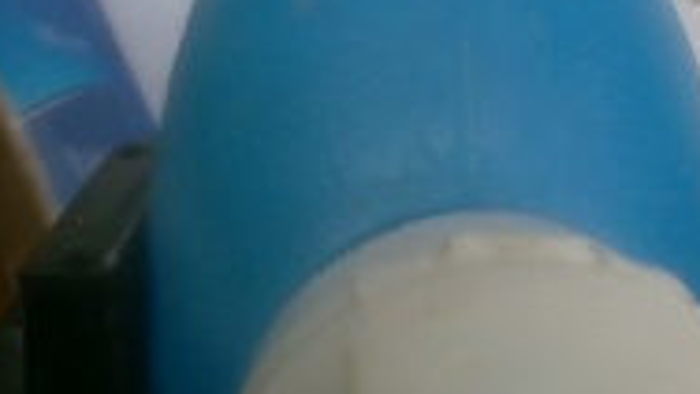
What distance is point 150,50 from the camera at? 36.5 centimeters.
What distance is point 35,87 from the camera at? 23.2 centimeters.
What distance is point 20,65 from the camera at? 22.6 centimeters.
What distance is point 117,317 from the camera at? 7.6 centimeters.
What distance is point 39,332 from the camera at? 7.5 centimeters.
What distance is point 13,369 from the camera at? 6.8 centimeters.
